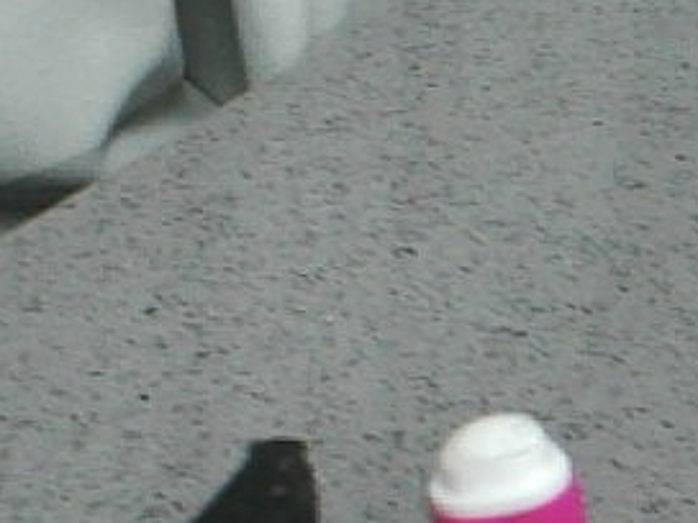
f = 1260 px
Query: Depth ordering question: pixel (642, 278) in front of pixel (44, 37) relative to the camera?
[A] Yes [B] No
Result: A
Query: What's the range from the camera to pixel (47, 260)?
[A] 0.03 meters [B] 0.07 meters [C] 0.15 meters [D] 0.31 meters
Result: D
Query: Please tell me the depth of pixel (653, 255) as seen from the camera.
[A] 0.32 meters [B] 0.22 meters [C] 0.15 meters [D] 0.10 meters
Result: A
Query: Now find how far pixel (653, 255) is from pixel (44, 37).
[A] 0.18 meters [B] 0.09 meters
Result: A
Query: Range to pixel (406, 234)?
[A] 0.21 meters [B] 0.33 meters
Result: B
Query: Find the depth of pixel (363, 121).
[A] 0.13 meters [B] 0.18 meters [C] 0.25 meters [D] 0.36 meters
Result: D
